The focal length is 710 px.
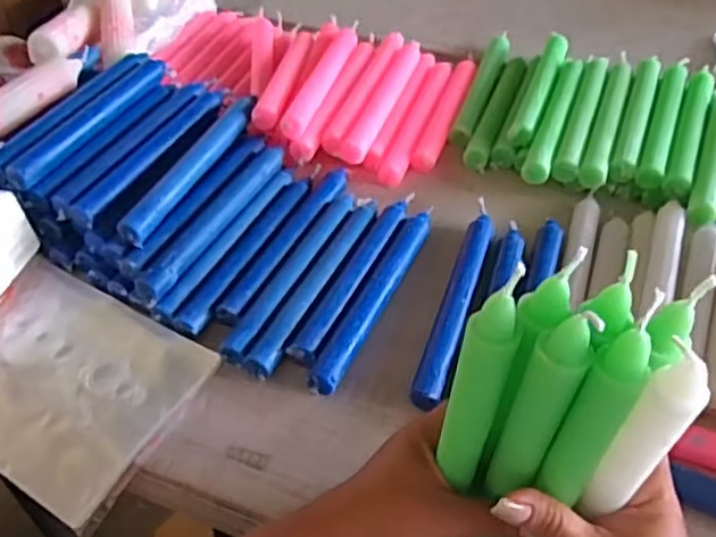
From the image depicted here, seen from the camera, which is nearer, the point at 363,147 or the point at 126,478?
the point at 126,478

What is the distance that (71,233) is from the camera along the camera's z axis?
591mm

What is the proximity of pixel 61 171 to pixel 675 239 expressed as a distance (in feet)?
1.653

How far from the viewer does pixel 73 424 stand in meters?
0.478

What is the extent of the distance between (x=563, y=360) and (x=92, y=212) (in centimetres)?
41.8

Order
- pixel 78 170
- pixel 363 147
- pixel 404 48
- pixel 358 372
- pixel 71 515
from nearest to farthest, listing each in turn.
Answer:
1. pixel 71 515
2. pixel 358 372
3. pixel 78 170
4. pixel 363 147
5. pixel 404 48

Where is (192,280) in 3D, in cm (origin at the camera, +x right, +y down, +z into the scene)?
(-13.1, 1.1, 55.5)

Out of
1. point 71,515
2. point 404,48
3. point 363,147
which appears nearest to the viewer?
point 71,515

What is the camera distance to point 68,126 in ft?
2.030

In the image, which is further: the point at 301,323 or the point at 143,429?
the point at 301,323

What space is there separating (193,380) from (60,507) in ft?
0.406

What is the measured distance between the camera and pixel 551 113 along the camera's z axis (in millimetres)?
705

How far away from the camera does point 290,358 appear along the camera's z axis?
518 mm

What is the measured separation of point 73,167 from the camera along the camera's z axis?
0.604 meters

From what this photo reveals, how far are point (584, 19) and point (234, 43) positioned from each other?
44.3 centimetres

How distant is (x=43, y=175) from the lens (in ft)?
1.925

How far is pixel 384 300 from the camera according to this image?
0.559 meters

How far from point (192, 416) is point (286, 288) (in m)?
0.127

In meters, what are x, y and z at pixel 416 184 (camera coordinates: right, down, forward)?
(0.053, -0.075, 0.679)

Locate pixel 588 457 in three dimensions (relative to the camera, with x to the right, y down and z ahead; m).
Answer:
(0.106, 0.088, 0.325)

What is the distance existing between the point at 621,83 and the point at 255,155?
37.7 centimetres

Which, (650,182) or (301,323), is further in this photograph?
(650,182)

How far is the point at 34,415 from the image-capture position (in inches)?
19.26
